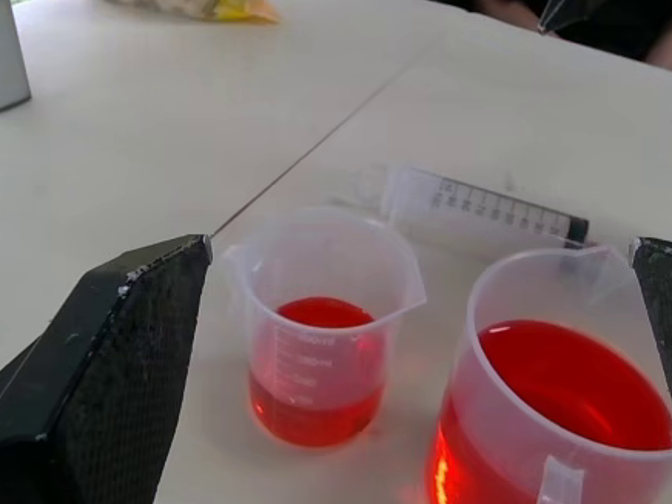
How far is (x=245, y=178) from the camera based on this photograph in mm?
424

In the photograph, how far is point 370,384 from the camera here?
265 mm

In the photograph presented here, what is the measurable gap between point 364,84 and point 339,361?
365 mm

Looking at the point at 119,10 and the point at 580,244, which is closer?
the point at 580,244

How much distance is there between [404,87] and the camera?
1.812 ft

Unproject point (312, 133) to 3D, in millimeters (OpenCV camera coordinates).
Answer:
(-19, -93, 475)

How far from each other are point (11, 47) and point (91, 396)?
0.466m

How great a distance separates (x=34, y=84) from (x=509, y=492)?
1.553 ft

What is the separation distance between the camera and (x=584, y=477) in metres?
0.185

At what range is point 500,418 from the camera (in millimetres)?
194

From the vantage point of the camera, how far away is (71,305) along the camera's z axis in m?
0.073

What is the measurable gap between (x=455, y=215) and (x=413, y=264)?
0.147 m

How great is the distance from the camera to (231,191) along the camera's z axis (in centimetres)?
41.1

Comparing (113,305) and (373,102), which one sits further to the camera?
(373,102)

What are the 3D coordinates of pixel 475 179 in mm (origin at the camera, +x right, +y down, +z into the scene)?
(102, -53, 443)

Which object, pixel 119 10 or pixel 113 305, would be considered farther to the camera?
pixel 119 10

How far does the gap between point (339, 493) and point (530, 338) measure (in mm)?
106

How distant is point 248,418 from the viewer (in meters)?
0.291

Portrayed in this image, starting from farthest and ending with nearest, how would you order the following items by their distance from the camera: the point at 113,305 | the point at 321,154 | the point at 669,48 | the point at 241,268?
the point at 669,48
the point at 321,154
the point at 241,268
the point at 113,305

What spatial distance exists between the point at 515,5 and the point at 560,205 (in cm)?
68.8

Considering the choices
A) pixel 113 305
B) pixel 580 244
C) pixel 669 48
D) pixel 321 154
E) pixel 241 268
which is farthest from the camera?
pixel 669 48

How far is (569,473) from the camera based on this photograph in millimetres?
181

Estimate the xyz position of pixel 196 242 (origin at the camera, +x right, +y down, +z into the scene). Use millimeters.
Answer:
(-22, -1, 96)
